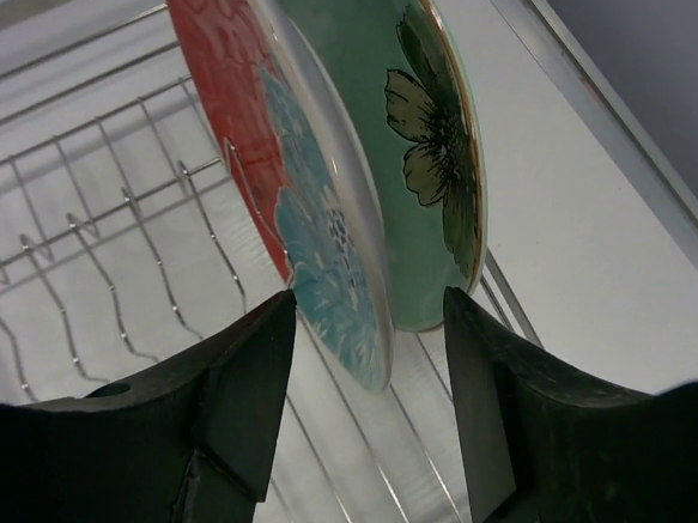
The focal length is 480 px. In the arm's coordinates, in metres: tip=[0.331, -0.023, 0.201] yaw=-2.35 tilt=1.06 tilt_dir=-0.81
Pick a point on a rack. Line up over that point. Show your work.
Rack: at (132, 248)
Going straight down, the gripper lands at: (367, 315)
Offset right in the image ~ -0.161 m
Offset up in the image ~ 0.046 m
Image right, in the arm's axes = (cos(yaw), sin(yaw)) = (cos(-2.35), sin(-2.35)) = (-0.703, -0.711)
Image up, in the arm's axes = (-sin(yaw), cos(yaw)) = (0.711, -0.703)
Move = offset right * image right + offset up * image up = -0.161 * (-0.703, -0.711) + 0.046 * (0.711, -0.703) = (0.146, 0.082) m
Goal = tip + move = (0.331, -0.023) + (0.146, 0.082) = (0.477, 0.059) m
Length of the move = sqrt(0.146**2 + 0.082**2) = 0.167 m
Lined up before moving (within 0.02 m)? 0.167 >= 0.02, so no
